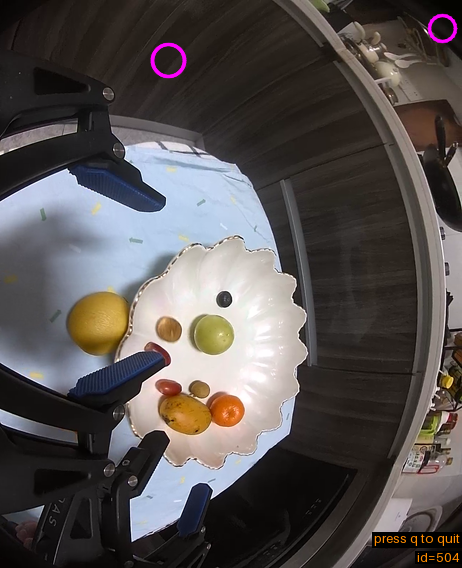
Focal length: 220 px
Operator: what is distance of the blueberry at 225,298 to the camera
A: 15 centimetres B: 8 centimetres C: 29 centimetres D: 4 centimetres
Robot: C
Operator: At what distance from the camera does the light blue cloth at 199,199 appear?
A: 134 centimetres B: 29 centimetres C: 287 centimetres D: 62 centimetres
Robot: B
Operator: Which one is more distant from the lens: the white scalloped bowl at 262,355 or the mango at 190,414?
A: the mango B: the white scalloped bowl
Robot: B
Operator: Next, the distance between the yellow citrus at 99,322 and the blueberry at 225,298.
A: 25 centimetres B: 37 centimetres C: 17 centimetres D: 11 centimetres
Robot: C
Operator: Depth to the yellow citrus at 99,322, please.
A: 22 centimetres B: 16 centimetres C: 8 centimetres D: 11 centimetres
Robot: B
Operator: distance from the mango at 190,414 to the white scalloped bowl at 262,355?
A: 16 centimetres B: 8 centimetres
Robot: A
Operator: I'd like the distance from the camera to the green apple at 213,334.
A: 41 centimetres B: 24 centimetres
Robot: B
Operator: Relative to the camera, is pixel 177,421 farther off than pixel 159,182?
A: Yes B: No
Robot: B
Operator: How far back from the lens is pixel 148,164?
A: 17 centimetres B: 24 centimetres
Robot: B
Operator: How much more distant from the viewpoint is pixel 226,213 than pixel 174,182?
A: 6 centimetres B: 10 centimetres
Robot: A
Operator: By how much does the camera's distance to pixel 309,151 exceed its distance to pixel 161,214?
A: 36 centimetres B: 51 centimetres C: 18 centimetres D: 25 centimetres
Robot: D
